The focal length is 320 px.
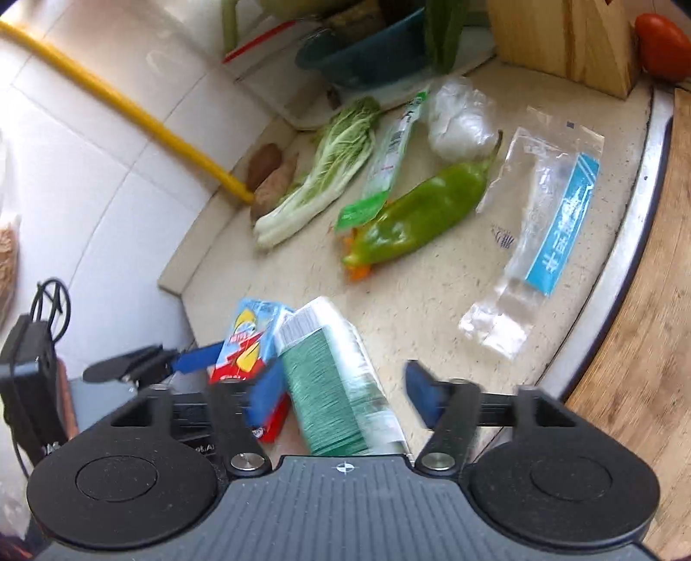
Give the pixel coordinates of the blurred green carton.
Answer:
(333, 380)

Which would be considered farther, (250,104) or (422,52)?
(250,104)

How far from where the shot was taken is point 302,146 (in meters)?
0.413

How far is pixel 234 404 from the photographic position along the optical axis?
3.16 inches

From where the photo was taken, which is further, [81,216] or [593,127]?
[81,216]

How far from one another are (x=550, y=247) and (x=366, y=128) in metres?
0.216

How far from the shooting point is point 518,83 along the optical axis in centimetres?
23.8

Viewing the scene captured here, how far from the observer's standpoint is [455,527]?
1.51 inches

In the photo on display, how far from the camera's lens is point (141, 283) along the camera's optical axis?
1.389ft

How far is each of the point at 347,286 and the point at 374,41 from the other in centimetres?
25.1

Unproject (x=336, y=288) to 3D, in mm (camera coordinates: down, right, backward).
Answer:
(-2, -7, -269)

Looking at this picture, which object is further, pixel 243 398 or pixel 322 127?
pixel 322 127

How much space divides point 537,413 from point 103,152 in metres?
0.484

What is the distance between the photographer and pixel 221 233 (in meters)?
0.448

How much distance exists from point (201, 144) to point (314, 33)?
21.3cm

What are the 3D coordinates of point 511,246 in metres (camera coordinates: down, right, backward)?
(-0.027, 0.103, -0.181)

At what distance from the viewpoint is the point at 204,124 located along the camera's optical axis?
14.57 inches

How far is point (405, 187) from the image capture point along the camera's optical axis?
26.7 cm
